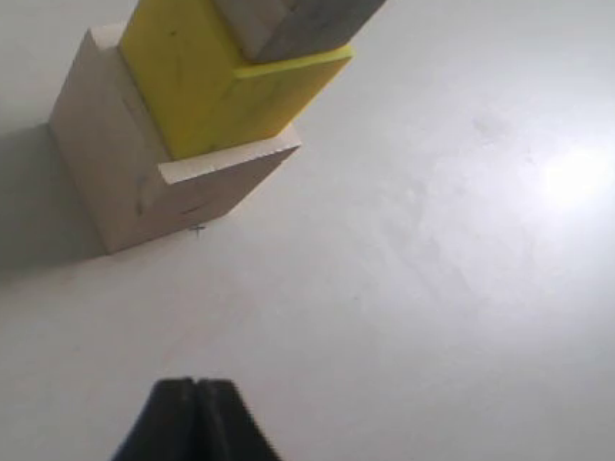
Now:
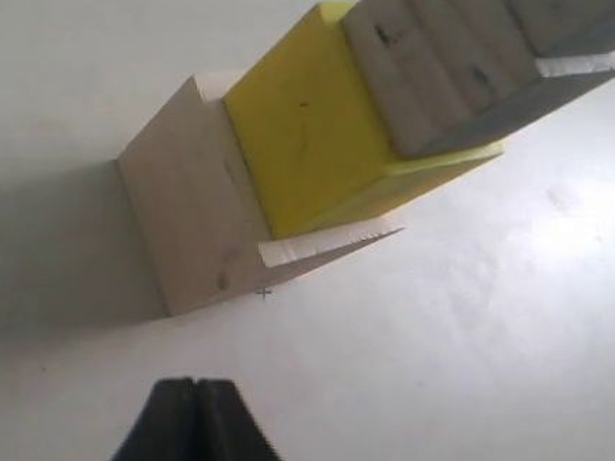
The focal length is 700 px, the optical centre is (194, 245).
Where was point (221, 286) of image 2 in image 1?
[139, 211]
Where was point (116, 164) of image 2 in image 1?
[47, 127]
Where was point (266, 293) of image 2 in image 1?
[199, 229]
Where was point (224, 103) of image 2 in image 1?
[119, 49]
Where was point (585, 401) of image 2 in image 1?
[525, 306]
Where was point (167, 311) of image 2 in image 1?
[106, 250]
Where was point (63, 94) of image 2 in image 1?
out of view
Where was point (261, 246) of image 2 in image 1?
[161, 166]
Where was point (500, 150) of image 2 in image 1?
[349, 54]
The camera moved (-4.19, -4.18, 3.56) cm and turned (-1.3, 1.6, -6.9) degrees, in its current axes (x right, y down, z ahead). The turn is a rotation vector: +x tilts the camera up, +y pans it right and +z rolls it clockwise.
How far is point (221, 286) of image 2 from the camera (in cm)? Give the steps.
Match in image 1: (139, 211)
Lens distortion: small
Corrected for the turn = (139, 211) rotated by (1.3, -1.6, 6.9) degrees = (125, 187)
Parallax in y = 187 - 286 = -99 px
Pixels from centre = 187 - 245 = -58 px
Depth = (focal length * move down - pixels from centre * move ahead) / parallax = (700 * (-4.18) - (-58) * 3.56) / (-99) = (-2926 - (-206.48)) / (-99) = -2719.52 / (-99) = 27.5 cm
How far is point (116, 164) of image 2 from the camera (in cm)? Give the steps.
Match in image 1: (47, 127)
Lens distortion: small
Corrected for the turn = (47, 127) rotated by (1.3, -1.6, 6.9) degrees = (42, 92)
Parallax in x = 42 - 116 = -74 px
Pixels from centre = 42 - 194 = -152 px
Depth = (focal length * move right - pixels from centre * move ahead) / parallax = (700 * (-4.19) - (-152) * 3.56) / (-74) = (-2933 - (-541.12)) / (-74) = -2391.88 / (-74) = 32.3 cm
